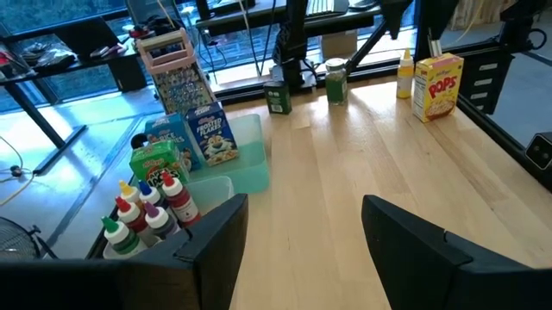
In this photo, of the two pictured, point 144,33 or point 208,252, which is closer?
point 208,252

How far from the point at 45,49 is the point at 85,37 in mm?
473

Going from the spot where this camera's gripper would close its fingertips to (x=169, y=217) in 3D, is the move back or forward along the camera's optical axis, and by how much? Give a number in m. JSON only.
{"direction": "forward", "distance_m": 0.291}

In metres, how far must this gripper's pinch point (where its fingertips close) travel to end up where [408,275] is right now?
0.045

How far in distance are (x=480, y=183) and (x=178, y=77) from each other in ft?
2.087

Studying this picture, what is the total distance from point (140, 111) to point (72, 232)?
157.2 centimetres

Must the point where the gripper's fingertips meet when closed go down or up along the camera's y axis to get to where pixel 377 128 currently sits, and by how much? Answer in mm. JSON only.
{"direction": "up", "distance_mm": 82}

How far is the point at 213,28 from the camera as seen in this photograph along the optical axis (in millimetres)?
1161

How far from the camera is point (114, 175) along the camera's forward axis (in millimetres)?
2134

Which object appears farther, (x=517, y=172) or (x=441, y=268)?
(x=517, y=172)

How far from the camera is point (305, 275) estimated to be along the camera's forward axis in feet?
1.250

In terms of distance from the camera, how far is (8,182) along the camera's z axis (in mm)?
2323

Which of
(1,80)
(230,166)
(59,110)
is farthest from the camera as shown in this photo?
(59,110)

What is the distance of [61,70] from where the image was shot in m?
1.871

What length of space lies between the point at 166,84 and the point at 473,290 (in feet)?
2.265

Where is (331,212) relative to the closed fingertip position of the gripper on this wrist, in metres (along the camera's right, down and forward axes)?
(0.077, 0.070, 0.347)

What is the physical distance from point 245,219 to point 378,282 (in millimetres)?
322

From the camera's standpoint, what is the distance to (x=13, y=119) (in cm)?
333.9

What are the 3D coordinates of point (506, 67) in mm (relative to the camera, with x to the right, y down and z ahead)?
(633, -250, 766)

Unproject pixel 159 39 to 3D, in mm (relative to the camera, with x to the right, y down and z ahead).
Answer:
(-265, -265, 619)

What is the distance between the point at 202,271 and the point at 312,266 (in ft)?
1.172

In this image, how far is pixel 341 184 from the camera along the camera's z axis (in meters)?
0.498

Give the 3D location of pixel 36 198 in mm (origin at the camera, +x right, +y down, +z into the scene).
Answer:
(-1817, 307, 2073)

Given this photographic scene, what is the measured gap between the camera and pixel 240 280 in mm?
394

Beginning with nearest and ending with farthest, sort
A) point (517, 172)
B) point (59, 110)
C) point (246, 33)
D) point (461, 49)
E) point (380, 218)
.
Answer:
1. point (380, 218)
2. point (517, 172)
3. point (461, 49)
4. point (246, 33)
5. point (59, 110)

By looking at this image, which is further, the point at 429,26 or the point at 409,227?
the point at 429,26

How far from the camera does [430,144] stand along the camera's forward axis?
0.536 meters
